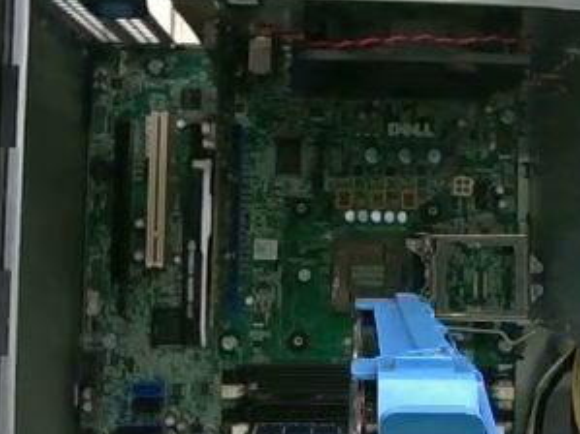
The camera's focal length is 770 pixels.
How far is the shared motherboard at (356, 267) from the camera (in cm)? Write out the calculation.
Real size ≈ 24.3 cm
Edge pixels: (88, 255), (528, 275)
Size in the image = √((528 − 88)² + (275 − 255)²) = 440 px
Distance = focal length × real size ÷ size in the image = 770 × 24.3 ÷ 440 = 42.5 cm
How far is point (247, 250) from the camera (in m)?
0.43
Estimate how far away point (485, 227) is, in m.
0.44
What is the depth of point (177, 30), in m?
0.42
